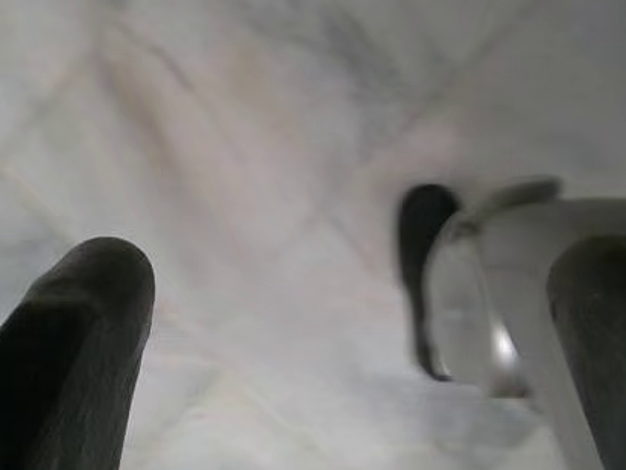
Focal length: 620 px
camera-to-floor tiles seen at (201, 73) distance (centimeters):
58.4
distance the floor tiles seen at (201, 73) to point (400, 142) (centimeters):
19.8
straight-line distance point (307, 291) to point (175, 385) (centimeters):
16.6
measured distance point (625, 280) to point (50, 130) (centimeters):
59.9
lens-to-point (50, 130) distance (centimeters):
59.5
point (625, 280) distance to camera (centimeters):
8.6
